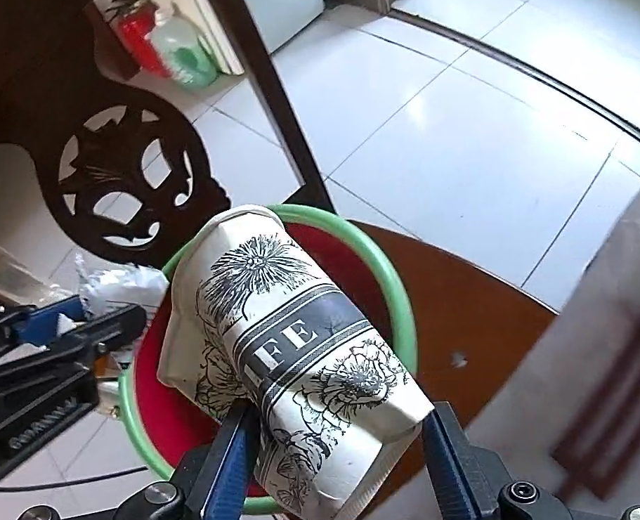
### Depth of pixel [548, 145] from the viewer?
107.7 cm

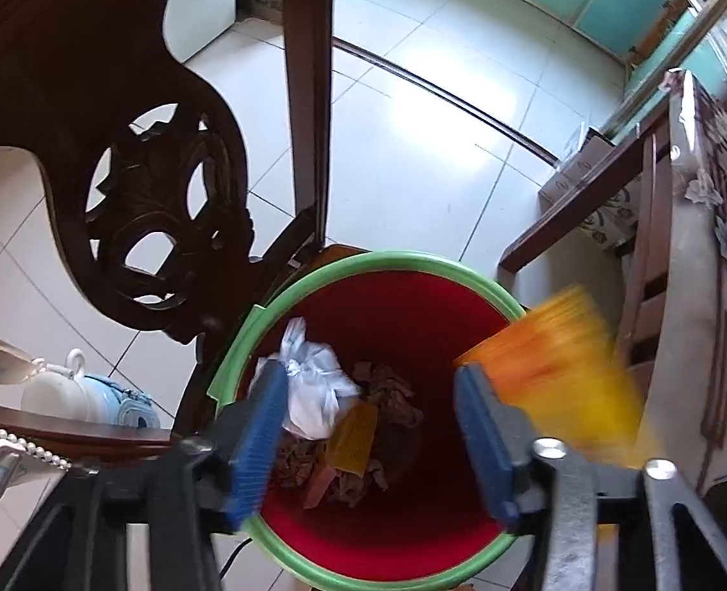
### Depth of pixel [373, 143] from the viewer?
115.0 cm

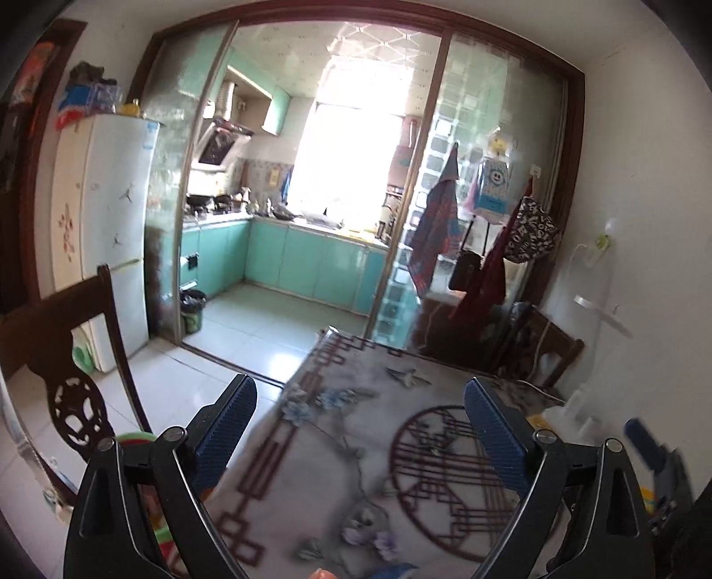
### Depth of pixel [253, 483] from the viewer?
32.7 cm

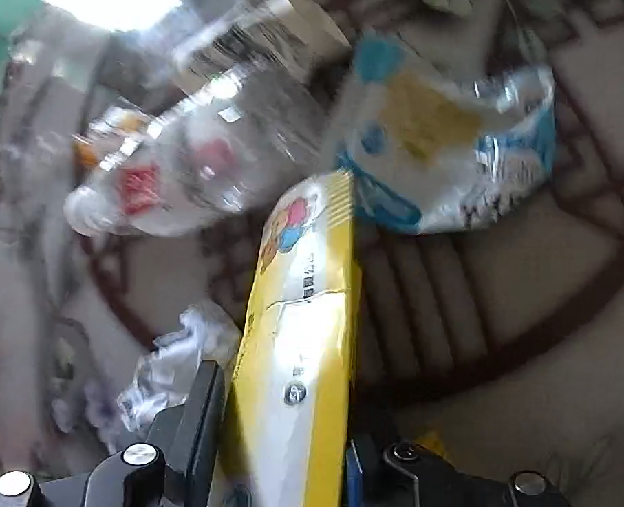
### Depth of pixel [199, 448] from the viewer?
8.3 cm

